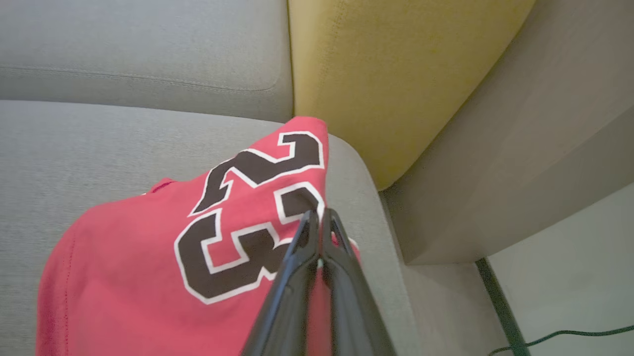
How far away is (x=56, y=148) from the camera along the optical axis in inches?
9.90

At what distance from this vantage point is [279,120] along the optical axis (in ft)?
1.610

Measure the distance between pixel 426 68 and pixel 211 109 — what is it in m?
0.363

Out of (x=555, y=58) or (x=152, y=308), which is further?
(x=555, y=58)

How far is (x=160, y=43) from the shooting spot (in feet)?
1.429

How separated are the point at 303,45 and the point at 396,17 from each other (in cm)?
17.3

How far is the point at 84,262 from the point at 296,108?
1.319 ft

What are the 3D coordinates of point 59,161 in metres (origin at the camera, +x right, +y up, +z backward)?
(-0.268, 0.038, -0.242)

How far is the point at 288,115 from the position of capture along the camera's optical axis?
0.501 meters

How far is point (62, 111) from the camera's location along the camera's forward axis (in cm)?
29.7

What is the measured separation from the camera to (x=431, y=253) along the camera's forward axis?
607 mm

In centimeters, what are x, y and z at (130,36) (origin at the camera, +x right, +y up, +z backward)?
(-34.1, 29.4, -42.6)

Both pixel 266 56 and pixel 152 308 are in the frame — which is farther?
pixel 266 56

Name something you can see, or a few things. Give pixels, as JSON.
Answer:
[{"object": "garment", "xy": [164, 247]}, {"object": "black cable", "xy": [582, 333]}]

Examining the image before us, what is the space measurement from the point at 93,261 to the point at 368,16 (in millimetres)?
387

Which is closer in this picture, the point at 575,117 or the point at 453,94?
the point at 575,117

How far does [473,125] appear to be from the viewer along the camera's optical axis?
440mm

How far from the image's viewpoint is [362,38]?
0.332 meters
